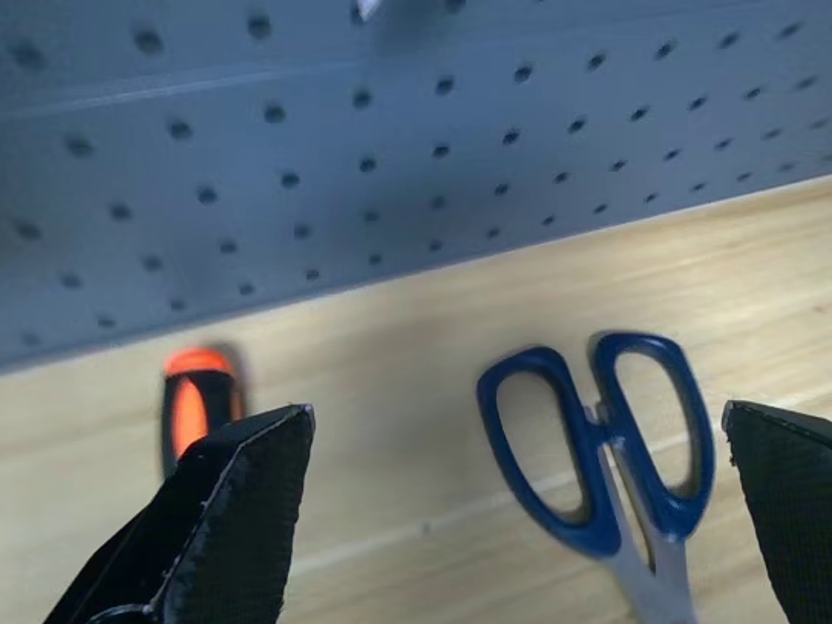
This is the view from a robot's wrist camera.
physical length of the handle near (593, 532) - 0.077m
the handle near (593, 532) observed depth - 0.199m
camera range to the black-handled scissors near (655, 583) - 0.194m
